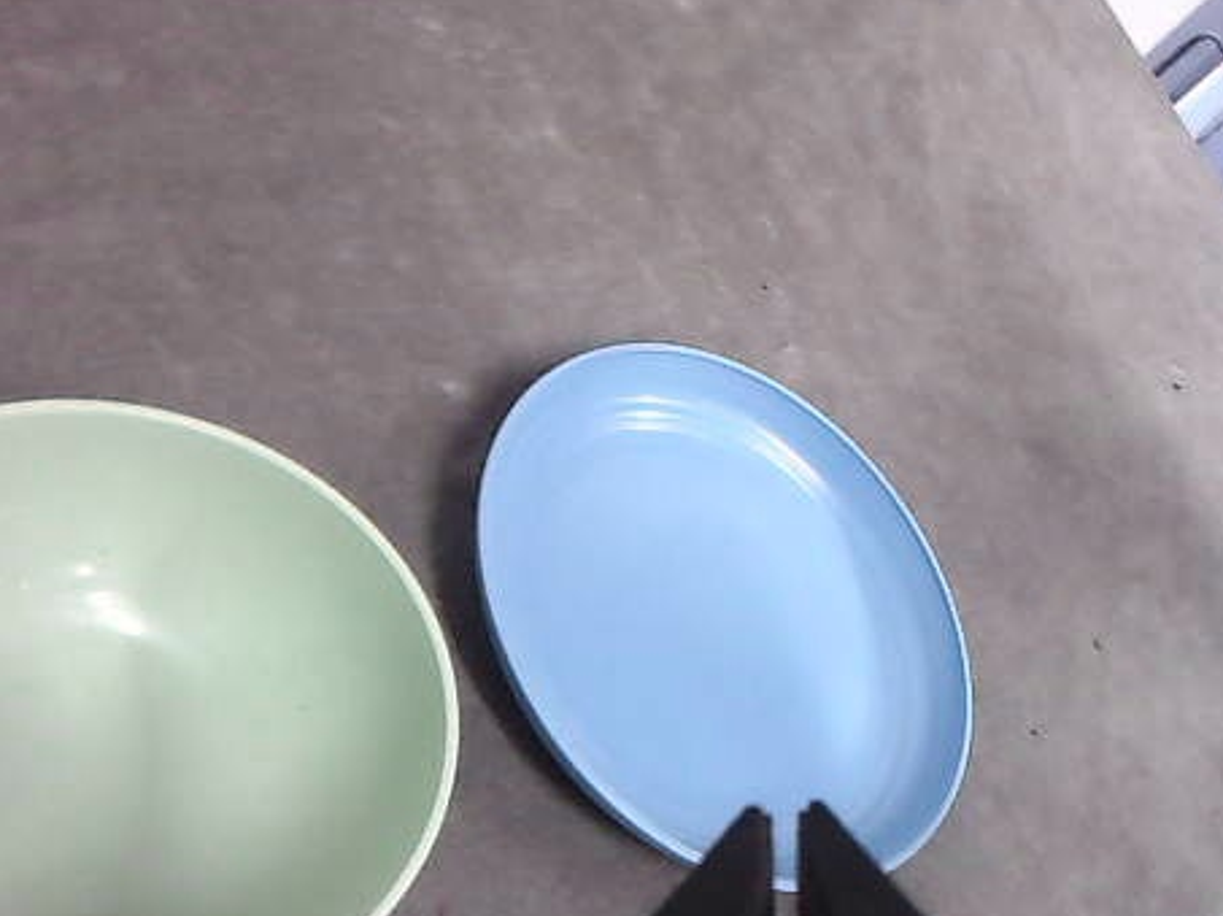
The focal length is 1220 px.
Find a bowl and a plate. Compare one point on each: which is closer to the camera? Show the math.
Bowl: at (133, 711), depth: about 29.6 cm
Plate: at (716, 601), depth: about 42.6 cm
Depths: 29.6 < 42.6
Closer to the camera: bowl
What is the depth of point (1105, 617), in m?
0.59
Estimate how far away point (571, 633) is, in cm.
37.9
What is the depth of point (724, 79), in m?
0.61
